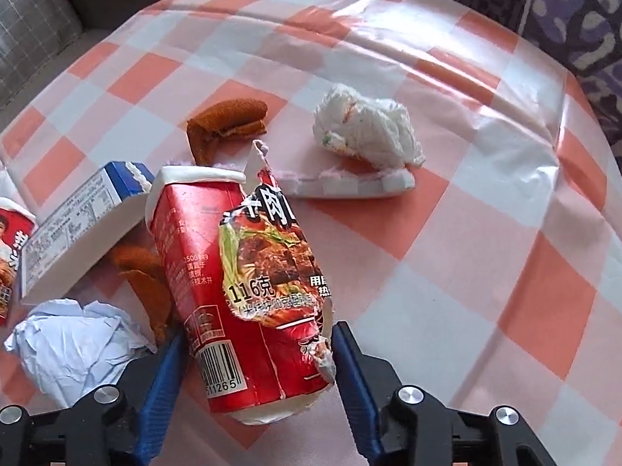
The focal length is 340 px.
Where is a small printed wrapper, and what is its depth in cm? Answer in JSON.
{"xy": [247, 283], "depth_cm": 9.8}
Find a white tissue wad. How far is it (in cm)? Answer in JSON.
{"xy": [354, 125], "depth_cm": 15.0}
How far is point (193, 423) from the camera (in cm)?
14.2
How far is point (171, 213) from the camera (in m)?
0.11
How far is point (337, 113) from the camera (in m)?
0.16
